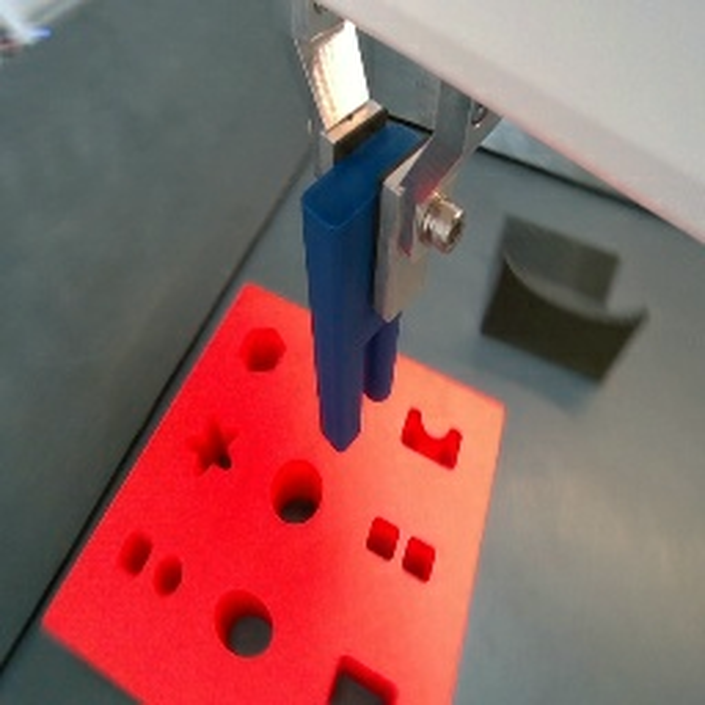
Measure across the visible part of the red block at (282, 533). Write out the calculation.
Physical span ≈ 22.9 cm
Edge pixels: (136, 464), (464, 620)
Span in pixels = √((464 − 136)² + (620 − 464)²) = 363 px
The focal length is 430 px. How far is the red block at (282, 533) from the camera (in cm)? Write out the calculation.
Distance = focal length × physical span / span in pixels = 430 × 22.9 / 363 = 27.1 cm
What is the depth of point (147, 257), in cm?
37.4
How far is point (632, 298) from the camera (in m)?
0.46
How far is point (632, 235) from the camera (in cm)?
50.5
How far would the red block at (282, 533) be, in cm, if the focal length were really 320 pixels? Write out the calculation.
Distance = focal length × physical span / span in pixels = 320 × 22.9 / 363 = 20.2 cm
